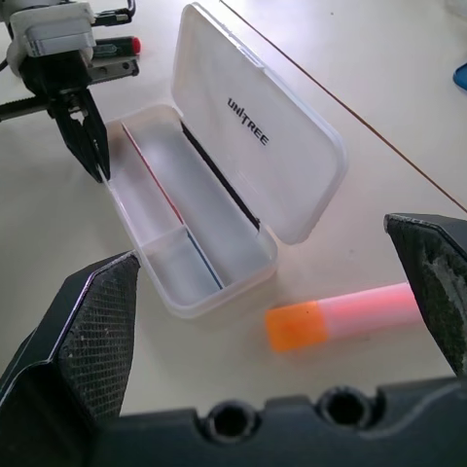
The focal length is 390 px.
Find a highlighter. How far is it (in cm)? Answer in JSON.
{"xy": [342, 315], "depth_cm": 25.6}
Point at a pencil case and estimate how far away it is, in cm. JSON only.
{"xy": [217, 208], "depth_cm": 30.7}
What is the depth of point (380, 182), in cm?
33.6
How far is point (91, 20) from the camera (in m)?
0.26
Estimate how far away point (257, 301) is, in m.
0.27
